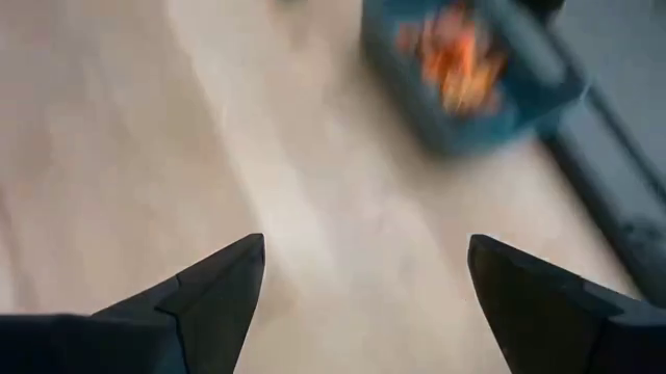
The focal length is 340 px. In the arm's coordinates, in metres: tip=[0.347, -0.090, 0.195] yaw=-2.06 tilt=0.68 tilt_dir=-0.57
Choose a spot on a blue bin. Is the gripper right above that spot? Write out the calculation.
Blue bin: at (469, 62)
Where the gripper would land: (331, 279)
Offset right in the image: about 0.134 m
Offset up in the image: about 0.208 m
Image right, in the arm's axes = (cos(yaw), sin(yaw)) = (cos(-2.06), sin(-2.06)) = (-0.470, -0.883)
Image up, in the arm's axes = (-sin(yaw), cos(yaw)) = (0.883, -0.470)
Move = offset right * image right + offset up * image up = 0.134 * (-0.470, -0.883) + 0.208 * (0.883, -0.470) = (0.121, -0.216) m
Target = tip + move = (0.347, -0.090) + (0.121, -0.216) = (0.468, -0.306) m
Distance to move = sqrt(0.121^2 + (-0.216)^2) = 0.248 m
Lined up (within 0.02 m)? 0.248 >= 0.02, so no
